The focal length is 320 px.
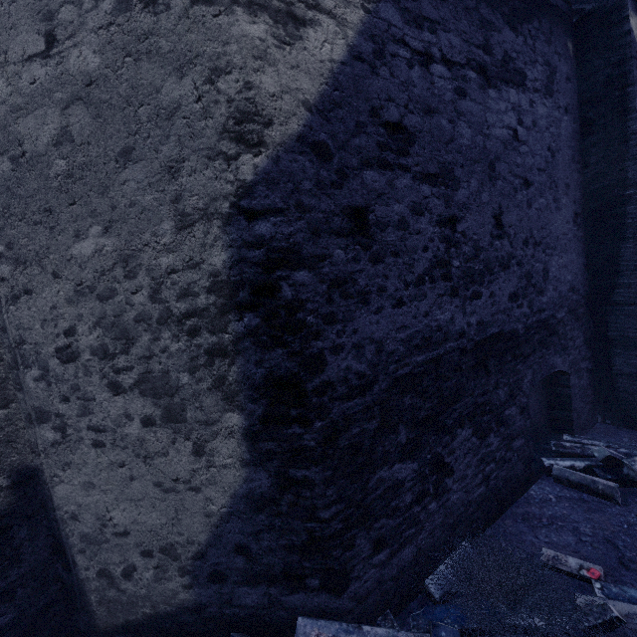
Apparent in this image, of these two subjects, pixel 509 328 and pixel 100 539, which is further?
pixel 509 328

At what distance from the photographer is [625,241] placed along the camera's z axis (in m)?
5.24

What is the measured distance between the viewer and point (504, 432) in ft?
13.9

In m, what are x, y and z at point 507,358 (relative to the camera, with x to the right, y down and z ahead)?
(2.52, 0.54, 4.26)

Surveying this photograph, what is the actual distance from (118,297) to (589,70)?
770cm

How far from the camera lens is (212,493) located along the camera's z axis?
2955 mm

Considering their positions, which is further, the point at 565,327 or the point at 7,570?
the point at 565,327

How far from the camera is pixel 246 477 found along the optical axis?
2871 mm

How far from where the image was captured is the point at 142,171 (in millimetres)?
2709

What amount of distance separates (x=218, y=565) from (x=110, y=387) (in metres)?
1.98

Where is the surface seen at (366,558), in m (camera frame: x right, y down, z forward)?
(0.45, 2.26, 2.99)

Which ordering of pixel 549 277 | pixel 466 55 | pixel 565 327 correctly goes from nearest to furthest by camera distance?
pixel 466 55
pixel 549 277
pixel 565 327

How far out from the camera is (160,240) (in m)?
2.75

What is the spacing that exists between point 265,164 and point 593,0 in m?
6.59

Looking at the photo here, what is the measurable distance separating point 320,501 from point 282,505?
1.19 feet

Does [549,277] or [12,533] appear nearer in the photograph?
[12,533]

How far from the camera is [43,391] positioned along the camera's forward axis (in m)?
3.17

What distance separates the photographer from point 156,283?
2809 mm

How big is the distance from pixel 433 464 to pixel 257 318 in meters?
2.50

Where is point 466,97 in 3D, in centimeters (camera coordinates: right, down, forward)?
(177, -265, 381)

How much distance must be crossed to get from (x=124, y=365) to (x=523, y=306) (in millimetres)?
4950

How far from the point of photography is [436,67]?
355cm

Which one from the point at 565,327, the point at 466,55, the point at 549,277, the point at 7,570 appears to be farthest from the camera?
the point at 565,327
